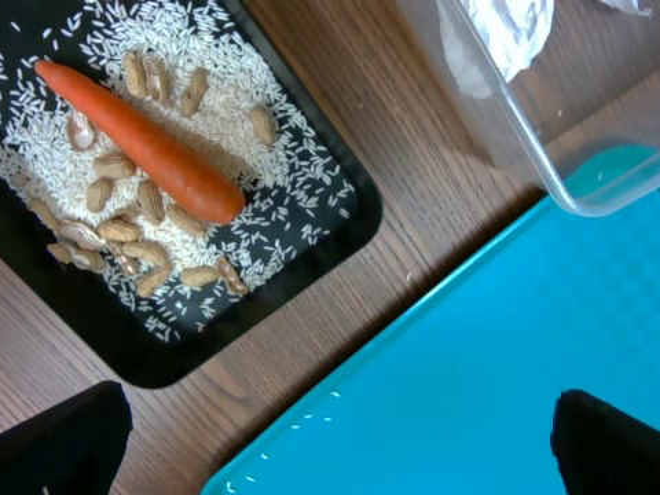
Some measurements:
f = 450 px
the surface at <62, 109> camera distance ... 0.26 m
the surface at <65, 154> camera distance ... 0.27 m
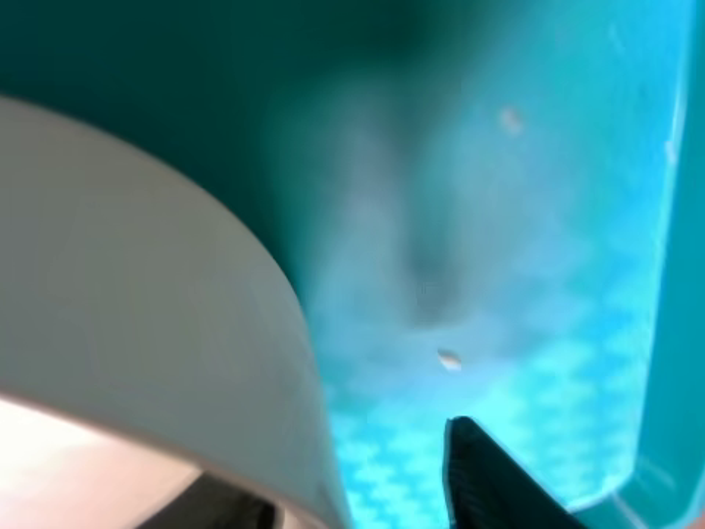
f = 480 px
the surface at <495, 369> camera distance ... 0.11 m
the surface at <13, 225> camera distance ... 0.05 m
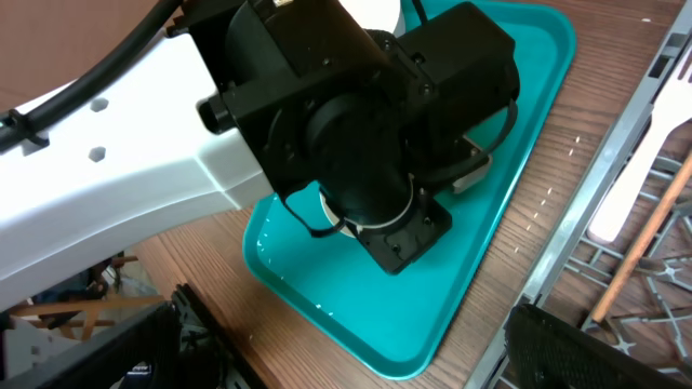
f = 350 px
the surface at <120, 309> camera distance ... 1.86 m
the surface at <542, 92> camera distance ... 0.34 m
